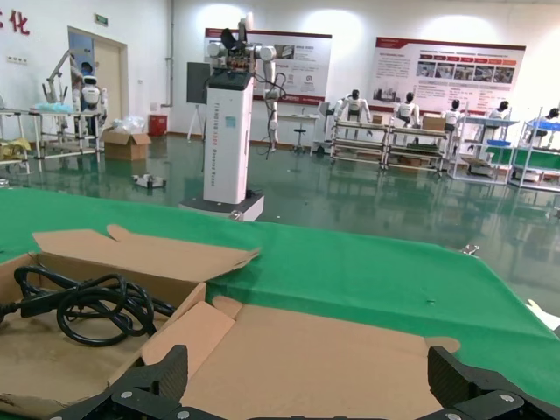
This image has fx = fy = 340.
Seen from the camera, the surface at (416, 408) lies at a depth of 1.0 feet.
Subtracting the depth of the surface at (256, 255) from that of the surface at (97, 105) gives 15.2 feet.
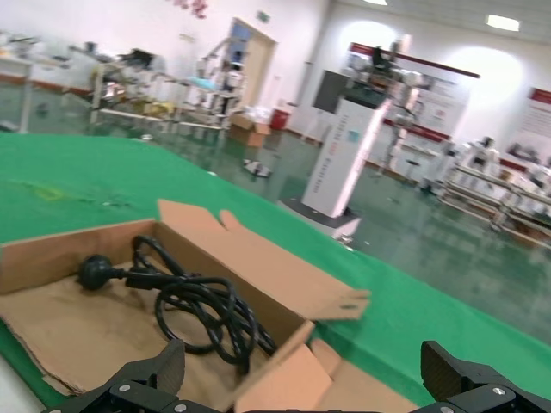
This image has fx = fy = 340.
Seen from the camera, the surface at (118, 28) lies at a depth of 14.7 feet.
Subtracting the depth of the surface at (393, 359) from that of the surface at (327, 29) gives 18.3 feet.
